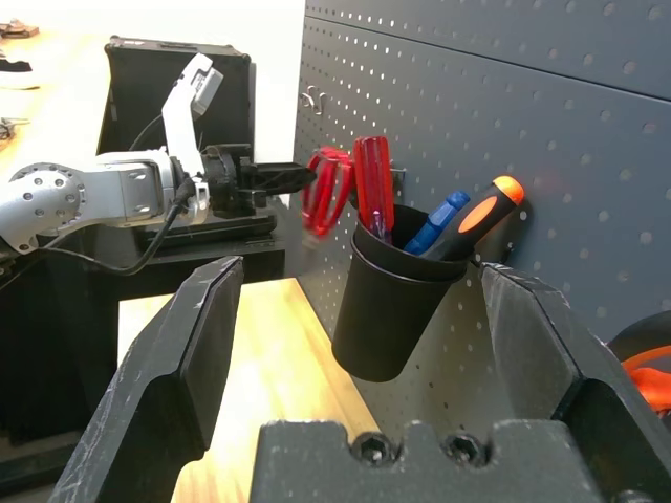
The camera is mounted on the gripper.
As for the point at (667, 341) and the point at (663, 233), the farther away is the point at (663, 233).
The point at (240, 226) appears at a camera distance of 1070 mm.
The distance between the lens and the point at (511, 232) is 291 mm.
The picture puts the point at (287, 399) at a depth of 536 mm.
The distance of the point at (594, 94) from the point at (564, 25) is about 47 mm.
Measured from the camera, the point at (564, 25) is 237 mm away.
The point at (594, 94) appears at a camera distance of 226 mm.
